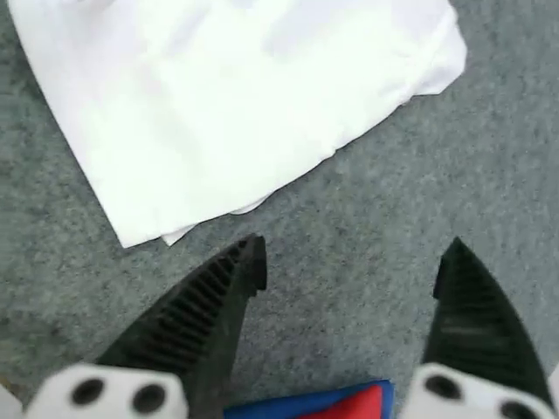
Estimate depth: the white shirt at (237, 97). I need it in m. Answer in a sentence.
Answer:
In this image, the depth of the white shirt at (237, 97) is roughly 0.195 meters.
Estimate depth: pixel (148, 53). I need it in m. Answer in a sentence.
Answer:
In this image, the depth of pixel (148, 53) is roughly 0.171 meters.
Estimate depth: pixel (501, 381). I need it in m. Answer in a sentence.
Answer:
In this image, the depth of pixel (501, 381) is roughly 0.074 meters.
Estimate depth: pixel (456, 294). I need it in m. Answer in a sentence.
Answer:
In this image, the depth of pixel (456, 294) is roughly 0.100 meters.
Estimate depth: pixel (329, 179). I need it in m. Answer in a sentence.
Answer:
In this image, the depth of pixel (329, 179) is roughly 0.234 meters.
Estimate depth: pixel (438, 86). I need it in m. Answer in a sentence.
Answer:
In this image, the depth of pixel (438, 86) is roughly 0.266 meters.
